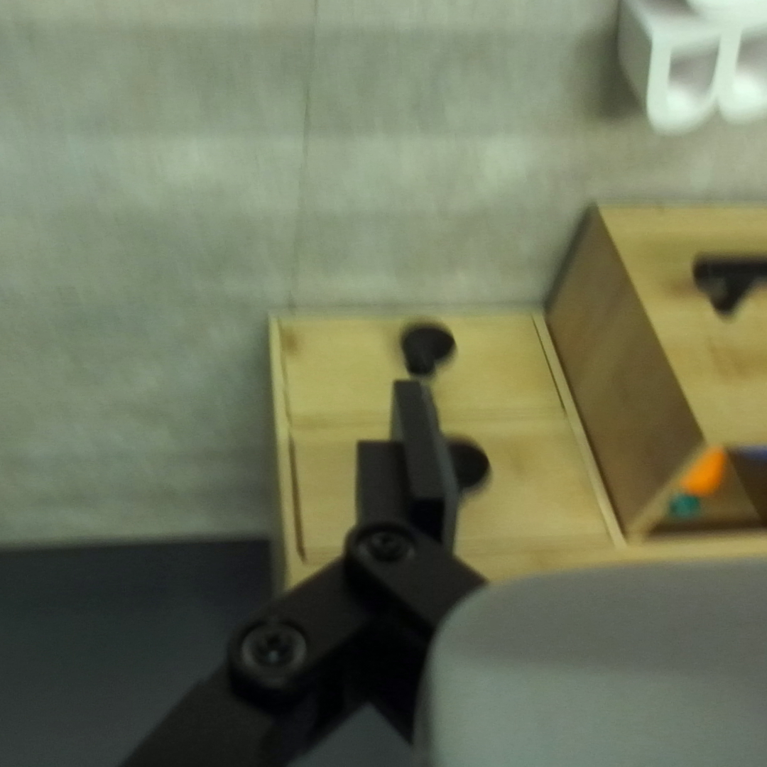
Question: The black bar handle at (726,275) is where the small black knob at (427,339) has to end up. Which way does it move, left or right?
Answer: Right.

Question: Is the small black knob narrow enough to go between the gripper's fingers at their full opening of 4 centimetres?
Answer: Yes.

